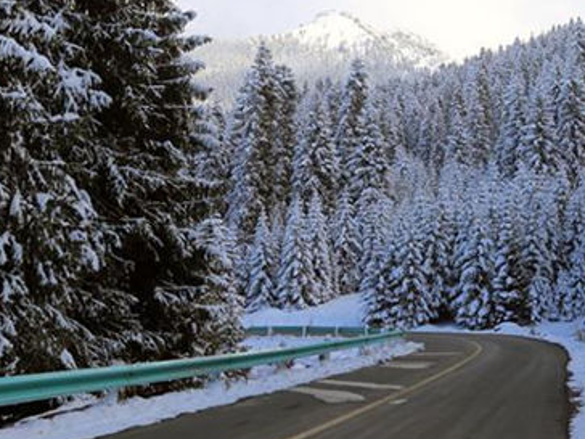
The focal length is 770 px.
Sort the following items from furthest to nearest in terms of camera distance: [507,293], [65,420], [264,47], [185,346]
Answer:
[264,47], [507,293], [185,346], [65,420]

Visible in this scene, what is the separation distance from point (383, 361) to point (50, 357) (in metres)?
14.9

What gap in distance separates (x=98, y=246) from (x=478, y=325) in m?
54.6

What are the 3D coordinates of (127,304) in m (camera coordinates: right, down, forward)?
(-3.05, 1.60, 15.89)

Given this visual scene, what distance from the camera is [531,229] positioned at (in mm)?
66948

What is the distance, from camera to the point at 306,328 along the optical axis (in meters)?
52.6

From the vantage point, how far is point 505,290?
64.3 metres

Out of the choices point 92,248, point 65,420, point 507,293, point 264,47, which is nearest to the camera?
point 65,420

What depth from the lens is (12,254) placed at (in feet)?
40.0

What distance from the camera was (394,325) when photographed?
65137mm

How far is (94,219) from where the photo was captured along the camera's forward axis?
1489 centimetres

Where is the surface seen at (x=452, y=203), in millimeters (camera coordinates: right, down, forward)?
(16035, -1559, 75593)

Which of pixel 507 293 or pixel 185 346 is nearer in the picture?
pixel 185 346

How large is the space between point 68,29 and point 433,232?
191 ft

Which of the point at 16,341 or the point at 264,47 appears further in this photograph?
the point at 264,47

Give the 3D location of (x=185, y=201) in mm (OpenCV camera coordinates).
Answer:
(-2112, -400, 16648)

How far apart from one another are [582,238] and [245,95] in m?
38.0

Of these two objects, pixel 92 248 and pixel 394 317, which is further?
pixel 394 317

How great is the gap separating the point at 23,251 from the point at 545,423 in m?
8.44

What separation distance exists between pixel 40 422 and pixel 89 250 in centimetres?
310

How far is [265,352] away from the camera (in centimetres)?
1789

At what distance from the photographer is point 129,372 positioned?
12.6 m

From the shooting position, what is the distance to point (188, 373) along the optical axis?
14438mm
